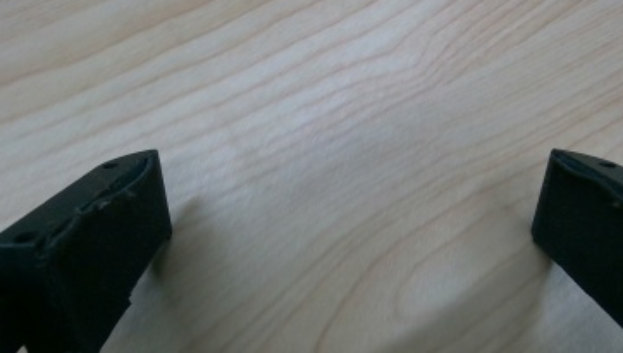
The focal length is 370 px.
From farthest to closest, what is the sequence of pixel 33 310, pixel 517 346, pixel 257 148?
1. pixel 257 148
2. pixel 517 346
3. pixel 33 310

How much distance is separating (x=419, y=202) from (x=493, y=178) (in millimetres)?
22

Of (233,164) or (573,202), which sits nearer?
(573,202)

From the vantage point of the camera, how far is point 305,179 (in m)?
0.101

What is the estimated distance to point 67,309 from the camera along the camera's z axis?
5.6 cm

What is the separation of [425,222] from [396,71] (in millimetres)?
48

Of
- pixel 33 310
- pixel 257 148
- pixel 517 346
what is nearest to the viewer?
pixel 33 310

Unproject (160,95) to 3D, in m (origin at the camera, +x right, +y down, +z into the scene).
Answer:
(-0.044, -0.024, 0.112)

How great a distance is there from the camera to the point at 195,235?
0.096 meters

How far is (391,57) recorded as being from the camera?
0.115 meters

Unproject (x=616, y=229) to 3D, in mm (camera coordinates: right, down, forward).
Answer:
(54, 9, 63)

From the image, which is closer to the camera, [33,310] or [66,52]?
[33,310]

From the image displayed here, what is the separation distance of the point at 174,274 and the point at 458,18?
115 mm

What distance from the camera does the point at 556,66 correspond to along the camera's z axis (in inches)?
4.44

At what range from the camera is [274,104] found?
0.360 ft

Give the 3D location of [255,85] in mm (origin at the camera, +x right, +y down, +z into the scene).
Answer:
(-17, -27, 113)

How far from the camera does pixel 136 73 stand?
0.115 metres

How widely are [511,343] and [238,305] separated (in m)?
0.064

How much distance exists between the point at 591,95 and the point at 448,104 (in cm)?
4.4

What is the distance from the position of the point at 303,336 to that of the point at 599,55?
0.123m

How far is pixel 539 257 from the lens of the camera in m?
0.091

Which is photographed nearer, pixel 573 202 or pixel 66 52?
pixel 573 202

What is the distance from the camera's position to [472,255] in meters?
0.092
